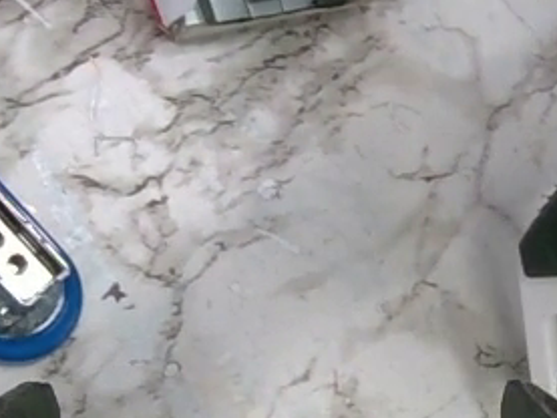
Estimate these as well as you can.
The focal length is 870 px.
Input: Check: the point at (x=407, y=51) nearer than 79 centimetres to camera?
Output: yep
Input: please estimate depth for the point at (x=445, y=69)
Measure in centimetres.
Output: 33.0 centimetres
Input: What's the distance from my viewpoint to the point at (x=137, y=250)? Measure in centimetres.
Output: 26.4 centimetres
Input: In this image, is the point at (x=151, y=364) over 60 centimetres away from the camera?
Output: nope
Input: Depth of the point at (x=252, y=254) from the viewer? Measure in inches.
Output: 11.0 inches
